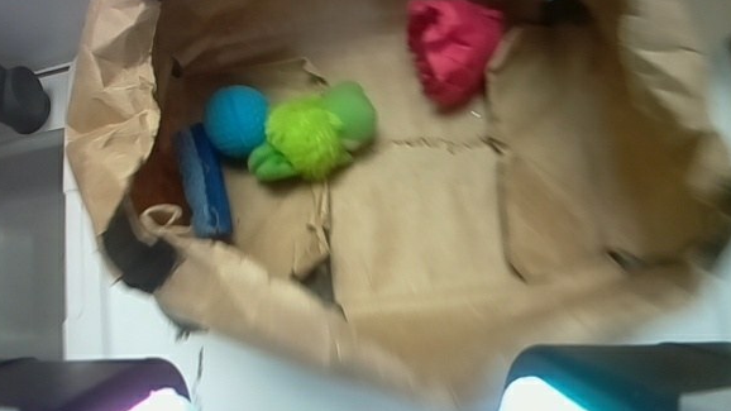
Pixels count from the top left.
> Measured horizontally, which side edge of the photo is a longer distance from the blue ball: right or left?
right
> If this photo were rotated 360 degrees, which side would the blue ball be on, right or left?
left
